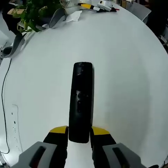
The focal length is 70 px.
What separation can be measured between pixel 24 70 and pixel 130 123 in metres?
0.319

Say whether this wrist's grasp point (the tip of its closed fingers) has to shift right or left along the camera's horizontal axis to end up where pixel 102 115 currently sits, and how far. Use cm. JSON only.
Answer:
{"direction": "right", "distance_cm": 4.3}

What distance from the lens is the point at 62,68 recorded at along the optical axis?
0.524 feet

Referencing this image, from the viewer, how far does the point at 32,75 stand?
0.560ft

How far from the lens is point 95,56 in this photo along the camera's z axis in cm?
15.7

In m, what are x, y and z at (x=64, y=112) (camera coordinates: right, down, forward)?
(-0.038, 0.055, 0.130)

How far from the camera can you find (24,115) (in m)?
0.141

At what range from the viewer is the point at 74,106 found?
0.109 metres

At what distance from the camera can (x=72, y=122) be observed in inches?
3.95

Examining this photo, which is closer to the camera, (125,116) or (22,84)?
(125,116)

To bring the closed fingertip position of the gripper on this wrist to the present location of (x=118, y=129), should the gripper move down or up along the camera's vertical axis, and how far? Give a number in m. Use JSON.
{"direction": "down", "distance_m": 0.023}

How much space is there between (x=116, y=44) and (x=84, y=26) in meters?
0.138

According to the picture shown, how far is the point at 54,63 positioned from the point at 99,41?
0.419 ft

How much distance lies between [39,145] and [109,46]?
219 millimetres

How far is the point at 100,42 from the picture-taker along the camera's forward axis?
168mm

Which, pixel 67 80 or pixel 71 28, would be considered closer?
pixel 67 80

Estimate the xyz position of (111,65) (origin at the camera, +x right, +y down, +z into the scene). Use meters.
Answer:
(0.057, -0.041, 0.146)

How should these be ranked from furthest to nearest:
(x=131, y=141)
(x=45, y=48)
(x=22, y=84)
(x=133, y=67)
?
(x=45, y=48)
(x=22, y=84)
(x=133, y=67)
(x=131, y=141)

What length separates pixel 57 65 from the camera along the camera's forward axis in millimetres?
165

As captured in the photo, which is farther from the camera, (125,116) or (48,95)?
(48,95)

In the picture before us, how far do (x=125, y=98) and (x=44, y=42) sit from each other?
0.292 metres

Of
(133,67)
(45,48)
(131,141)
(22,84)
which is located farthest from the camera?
(45,48)

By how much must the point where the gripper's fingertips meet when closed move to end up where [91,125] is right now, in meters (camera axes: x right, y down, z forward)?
(0.022, 0.009, -0.011)

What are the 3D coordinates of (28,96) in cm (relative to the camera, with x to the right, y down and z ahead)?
(-14.7, 3.0, 15.5)

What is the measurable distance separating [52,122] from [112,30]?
305 millimetres

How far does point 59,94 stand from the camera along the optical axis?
0.467ft

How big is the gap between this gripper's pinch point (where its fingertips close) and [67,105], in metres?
0.032
